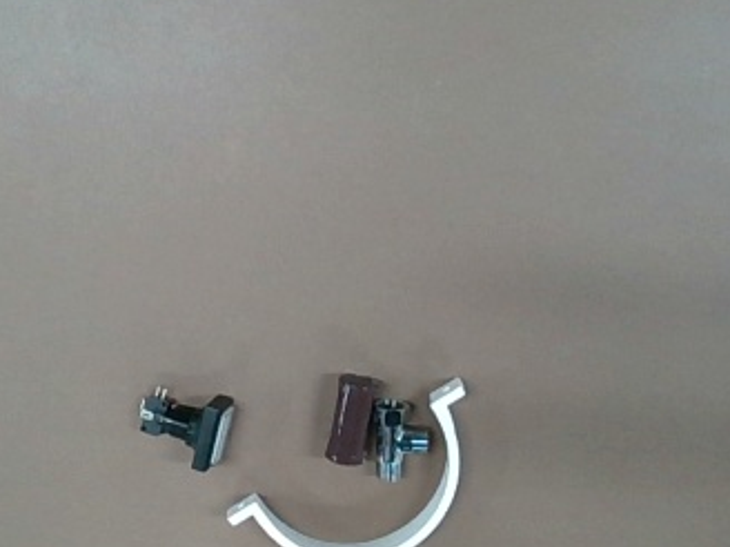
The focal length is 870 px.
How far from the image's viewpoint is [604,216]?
616mm

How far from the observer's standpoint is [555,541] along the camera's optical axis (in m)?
0.65

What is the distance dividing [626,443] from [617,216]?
16.8 cm

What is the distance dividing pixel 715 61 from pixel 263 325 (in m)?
0.36

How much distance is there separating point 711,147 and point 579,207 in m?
0.10

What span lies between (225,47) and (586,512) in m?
0.43

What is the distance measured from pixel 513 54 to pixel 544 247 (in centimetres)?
13.3

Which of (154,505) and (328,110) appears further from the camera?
(154,505)

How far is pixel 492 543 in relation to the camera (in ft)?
2.13

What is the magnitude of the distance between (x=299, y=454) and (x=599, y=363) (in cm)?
22.9

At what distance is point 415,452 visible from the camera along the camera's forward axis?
62.4cm

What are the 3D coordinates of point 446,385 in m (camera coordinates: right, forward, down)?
(0.058, 0.629, 0.082)

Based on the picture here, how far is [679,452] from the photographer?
0.64 metres

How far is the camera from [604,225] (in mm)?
617

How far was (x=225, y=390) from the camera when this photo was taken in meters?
0.63

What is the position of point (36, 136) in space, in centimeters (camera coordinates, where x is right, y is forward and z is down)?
(-22.9, 59.5, -9.5)

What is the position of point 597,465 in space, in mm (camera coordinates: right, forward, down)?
(172, 643, 144)

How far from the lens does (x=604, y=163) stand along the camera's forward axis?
0.61m

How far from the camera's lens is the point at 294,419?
0.63m

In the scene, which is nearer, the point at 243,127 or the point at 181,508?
the point at 243,127
